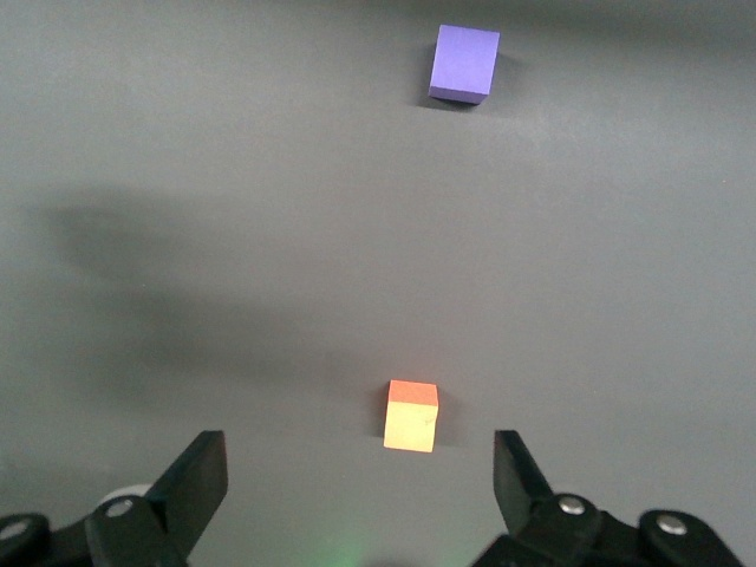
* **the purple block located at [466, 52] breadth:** 60 millimeters
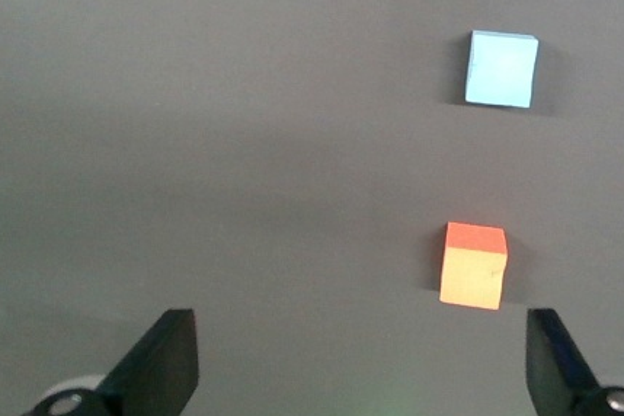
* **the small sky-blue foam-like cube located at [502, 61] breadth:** 58 millimeters
